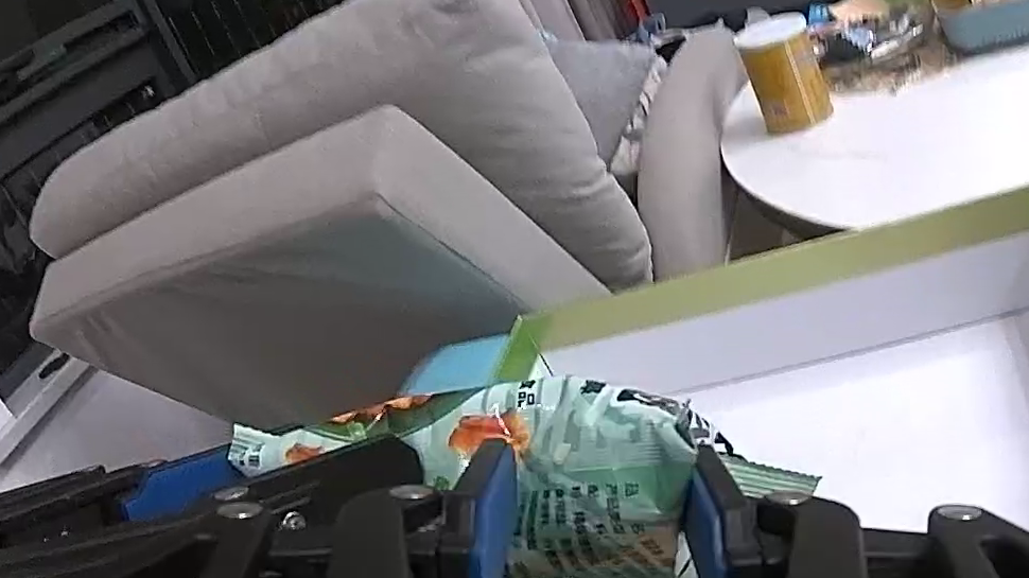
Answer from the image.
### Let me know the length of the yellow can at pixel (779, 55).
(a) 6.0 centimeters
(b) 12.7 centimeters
b

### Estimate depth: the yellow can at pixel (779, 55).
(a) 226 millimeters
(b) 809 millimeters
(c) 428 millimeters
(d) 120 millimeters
b

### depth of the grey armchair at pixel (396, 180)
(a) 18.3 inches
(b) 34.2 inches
a

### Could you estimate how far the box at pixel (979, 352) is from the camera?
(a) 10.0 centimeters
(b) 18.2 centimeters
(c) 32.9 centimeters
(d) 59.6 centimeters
c

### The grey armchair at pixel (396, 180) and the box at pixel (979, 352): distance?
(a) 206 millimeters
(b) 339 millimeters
b

